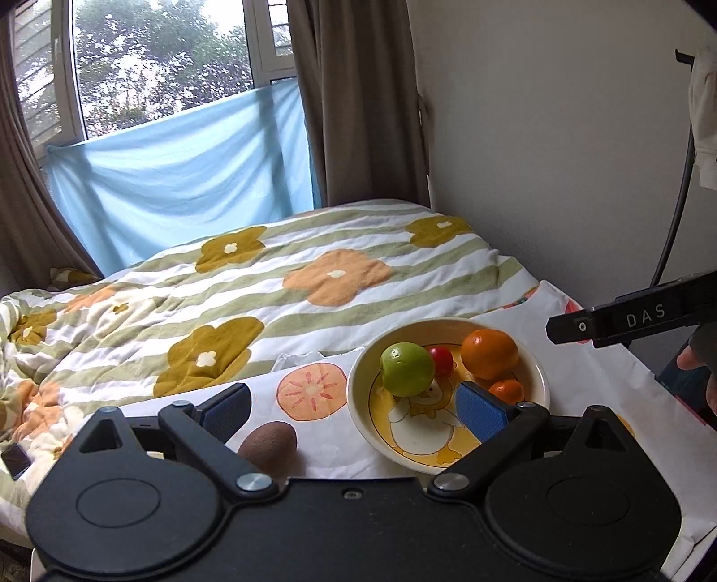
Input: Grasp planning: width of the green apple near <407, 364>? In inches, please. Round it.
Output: 2 inches
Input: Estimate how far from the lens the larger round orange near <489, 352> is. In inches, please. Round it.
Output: 12 inches
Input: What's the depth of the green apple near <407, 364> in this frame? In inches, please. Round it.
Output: 13 inches
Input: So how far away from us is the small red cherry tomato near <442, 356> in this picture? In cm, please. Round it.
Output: 35 centimetres
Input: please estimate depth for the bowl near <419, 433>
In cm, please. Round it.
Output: 30 centimetres
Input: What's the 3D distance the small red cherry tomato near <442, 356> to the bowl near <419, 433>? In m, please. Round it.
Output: 0.09 metres
